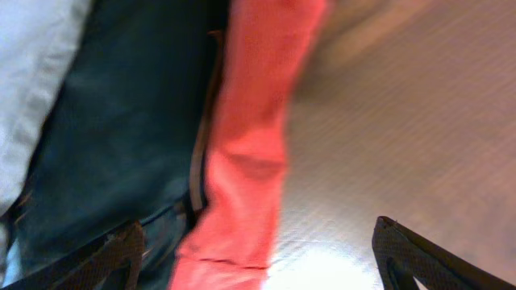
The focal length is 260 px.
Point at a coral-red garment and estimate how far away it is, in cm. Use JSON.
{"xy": [251, 138], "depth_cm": 18.2}
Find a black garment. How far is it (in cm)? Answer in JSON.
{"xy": [121, 121], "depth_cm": 19.5}
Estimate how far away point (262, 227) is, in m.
0.188
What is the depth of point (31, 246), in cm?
20.6
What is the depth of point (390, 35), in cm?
17.6
